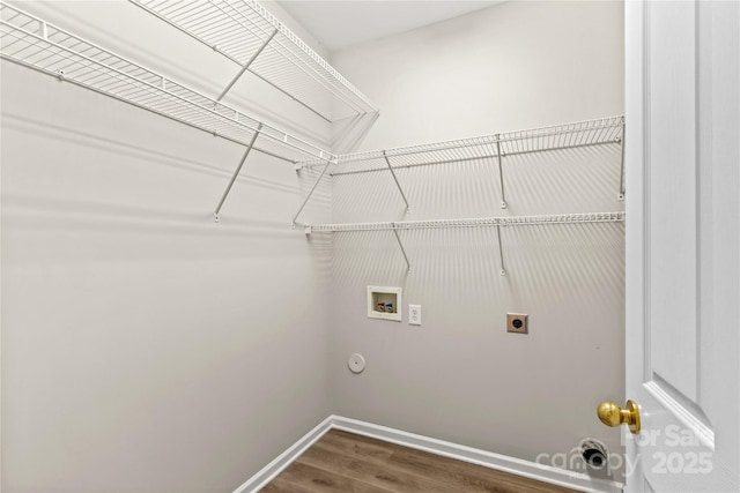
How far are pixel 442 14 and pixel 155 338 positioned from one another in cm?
208

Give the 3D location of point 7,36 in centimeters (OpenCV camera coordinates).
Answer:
(-93, -54, 89)

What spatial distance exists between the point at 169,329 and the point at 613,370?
1.88 m

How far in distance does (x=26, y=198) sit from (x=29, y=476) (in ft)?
2.43

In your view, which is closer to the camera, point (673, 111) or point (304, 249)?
point (673, 111)

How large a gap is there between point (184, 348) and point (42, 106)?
88cm

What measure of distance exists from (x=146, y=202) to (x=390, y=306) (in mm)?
1348

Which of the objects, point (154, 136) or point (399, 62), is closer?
point (154, 136)

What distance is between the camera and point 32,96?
0.93 metres

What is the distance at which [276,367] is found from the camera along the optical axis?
179 centimetres

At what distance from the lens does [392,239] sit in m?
2.05

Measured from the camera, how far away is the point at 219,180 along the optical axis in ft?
4.86

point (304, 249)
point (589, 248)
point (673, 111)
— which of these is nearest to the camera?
point (673, 111)

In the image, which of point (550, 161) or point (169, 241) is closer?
point (169, 241)

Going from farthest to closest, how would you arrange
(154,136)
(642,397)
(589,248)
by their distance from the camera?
1. (589,248)
2. (154,136)
3. (642,397)

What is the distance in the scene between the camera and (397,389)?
2.03 m

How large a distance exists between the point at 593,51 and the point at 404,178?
106 cm

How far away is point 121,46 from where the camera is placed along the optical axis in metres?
1.15

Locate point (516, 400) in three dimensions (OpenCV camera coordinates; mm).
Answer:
(740, 778, 1753)

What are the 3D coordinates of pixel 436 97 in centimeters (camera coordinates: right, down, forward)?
(37, -83, 194)

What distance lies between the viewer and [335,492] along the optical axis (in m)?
1.59

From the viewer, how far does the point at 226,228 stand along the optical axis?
1.51 m

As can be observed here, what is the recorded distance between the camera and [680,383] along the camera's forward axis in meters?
0.52
